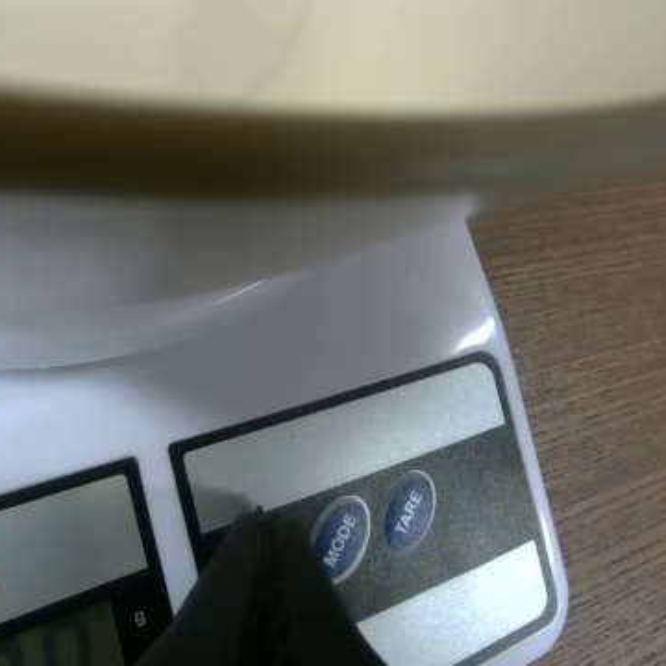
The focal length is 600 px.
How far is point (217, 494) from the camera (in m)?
0.095
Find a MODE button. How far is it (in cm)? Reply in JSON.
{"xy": [337, 533], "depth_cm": 10.3}
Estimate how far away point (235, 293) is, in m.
0.105
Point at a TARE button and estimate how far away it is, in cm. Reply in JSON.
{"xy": [409, 509], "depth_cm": 10.8}
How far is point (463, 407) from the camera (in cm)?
11.5
